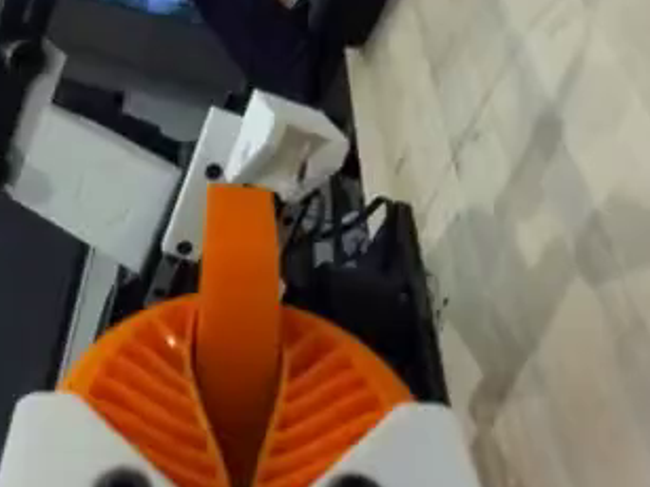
Looking at the surface at (x=513, y=384) and the surface at (x=372, y=43), the one further back is the surface at (x=372, y=43).
Of the surface at (x=226, y=351) and the surface at (x=539, y=30), the camera is farther from the surface at (x=539, y=30).
A string stretched from the surface at (x=539, y=30) to the surface at (x=140, y=336) would measure 15.8 inches.
